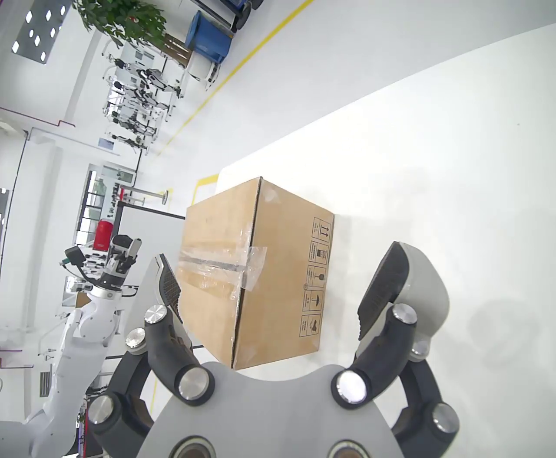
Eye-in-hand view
**Question:** Checking: how far is the spot at 432,39 from my camera right now? Tell me briefly.
**Answer:** The depth is 882 mm.

**Question:** please estimate depth for the spot at 446,143
Tell me briefly.
**Answer:** Maybe 260 mm.

**Question:** How much distance separates the camera from the spot at 476,363? Tell me briefly.
**Answer:** Maybe 199 mm.

**Question:** So is the spot at 219,24 further from the camera than 1500 mm, would you say?
**Answer:** Yes.

**Question:** distance from camera to the spot at 317,306? Tell me briefly.
**Answer:** 340 mm, roughly.

**Question:** What is the Euclidean distance between the spot at 219,24 and the spot at 432,39? Tell me briefly.
**Answer:** Around 3073 mm.

**Question:** From where this photo was taken, how far away is the spot at 474,243? Tell me briefly.
**Answer:** The depth is 222 mm.

**Question:** In this picture, how far from the camera is the spot at 458,254? Tell me briefly.
**Answer:** That's 232 mm.

